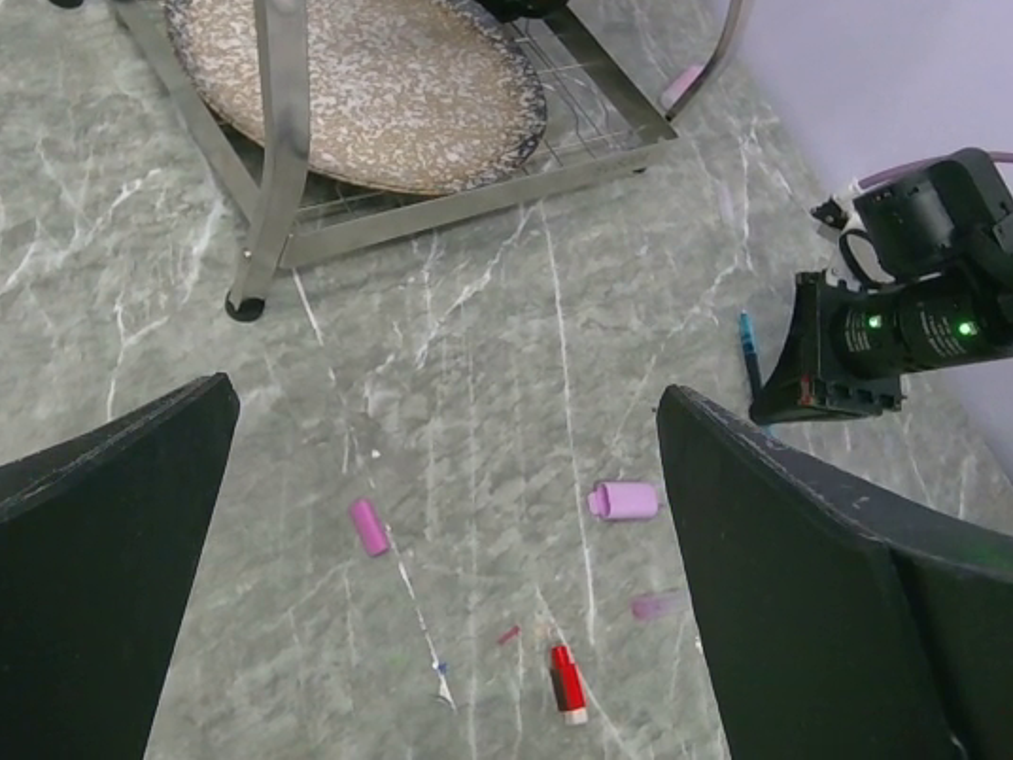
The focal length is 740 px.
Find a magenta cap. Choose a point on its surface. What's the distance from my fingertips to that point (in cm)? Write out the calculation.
Where the fingertips would meet: pixel (444, 399), depth ≈ 14.9 cm
Magenta cap: pixel (613, 500), depth ≈ 47.9 cm
Forward = object depth - fingertip depth = 47.9 - 14.9 = 33.0 cm
Right of the fingertips ≈ 9.6 cm
Down from the fingertips ≈ 10.5 cm
Total distance = sqrt(forward^2 + right^2 + down^2) = sqrt(33.0^2 + 9.6^2 + 10.5^2) = 35.9 cm
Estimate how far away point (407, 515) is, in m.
0.44
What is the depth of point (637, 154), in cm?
57.9
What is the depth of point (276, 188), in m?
0.35
